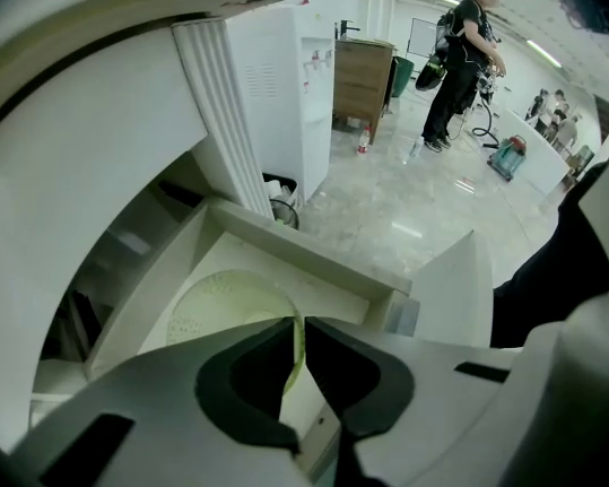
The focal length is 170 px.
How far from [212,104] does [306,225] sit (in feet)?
2.56

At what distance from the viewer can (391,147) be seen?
1236 millimetres

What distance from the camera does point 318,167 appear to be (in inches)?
33.17

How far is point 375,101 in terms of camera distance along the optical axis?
3.066ft

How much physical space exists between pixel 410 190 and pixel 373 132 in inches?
21.93

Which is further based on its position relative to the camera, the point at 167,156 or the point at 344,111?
the point at 344,111

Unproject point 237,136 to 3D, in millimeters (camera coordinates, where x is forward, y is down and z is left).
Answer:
(140, -104, 64)

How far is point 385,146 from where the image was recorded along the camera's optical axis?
4.080ft

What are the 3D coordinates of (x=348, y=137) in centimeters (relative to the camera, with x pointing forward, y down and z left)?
(130.1, -92.0, -38.9)

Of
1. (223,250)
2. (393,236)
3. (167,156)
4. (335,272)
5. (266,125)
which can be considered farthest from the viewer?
(393,236)

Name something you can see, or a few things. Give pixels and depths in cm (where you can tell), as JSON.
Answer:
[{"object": "standing person", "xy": [464, 60]}, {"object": "open drawer", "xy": [310, 255], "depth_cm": 15.8}]

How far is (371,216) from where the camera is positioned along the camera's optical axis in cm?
89.1

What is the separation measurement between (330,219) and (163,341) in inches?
33.04

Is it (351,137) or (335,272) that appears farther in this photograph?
(351,137)

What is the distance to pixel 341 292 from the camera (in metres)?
0.17

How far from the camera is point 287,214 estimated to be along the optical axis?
72.1 centimetres

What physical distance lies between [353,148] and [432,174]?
65.2cm

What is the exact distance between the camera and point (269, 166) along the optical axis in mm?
786
